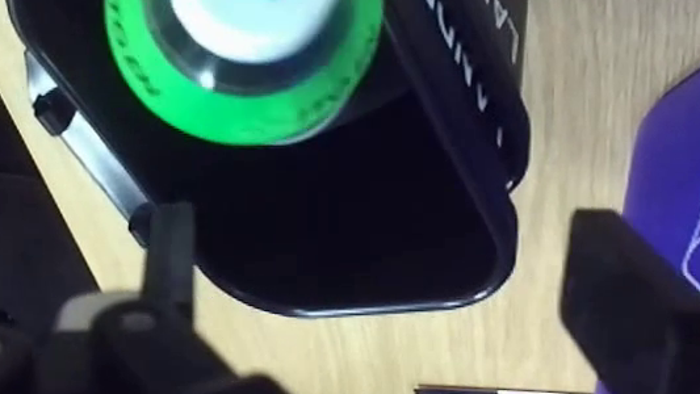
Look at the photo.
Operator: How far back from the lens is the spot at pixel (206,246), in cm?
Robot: I'd say 38.5 cm.
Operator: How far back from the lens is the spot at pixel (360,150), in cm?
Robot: I'd say 38.3 cm.
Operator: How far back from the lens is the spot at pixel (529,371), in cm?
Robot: I'd say 74.7 cm.
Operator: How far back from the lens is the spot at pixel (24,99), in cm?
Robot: I'd say 66.9 cm.
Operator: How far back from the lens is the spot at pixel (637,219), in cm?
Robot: I'd say 47.6 cm.
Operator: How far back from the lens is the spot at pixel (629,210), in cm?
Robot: I'd say 48.9 cm.
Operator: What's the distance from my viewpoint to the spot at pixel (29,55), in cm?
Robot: About 32.8 cm from the camera.
